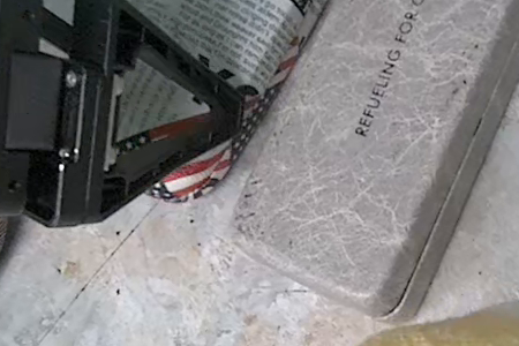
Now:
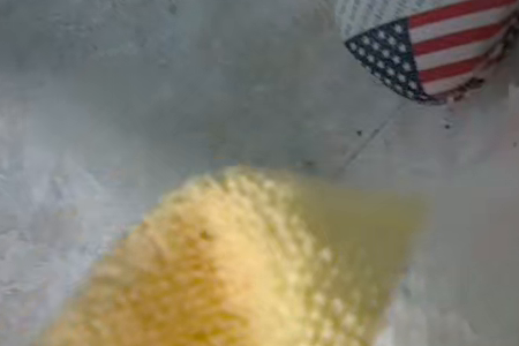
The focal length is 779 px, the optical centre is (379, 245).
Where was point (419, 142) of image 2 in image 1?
[169, 235]
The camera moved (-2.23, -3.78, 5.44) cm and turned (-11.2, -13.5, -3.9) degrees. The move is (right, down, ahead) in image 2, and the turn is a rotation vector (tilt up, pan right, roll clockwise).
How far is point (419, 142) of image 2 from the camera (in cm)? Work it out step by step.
Same point in image 1: (169, 235)
Lens distortion: small, but non-square pixels can throw off triangulation
Depth by eye ≈ 27.8 cm
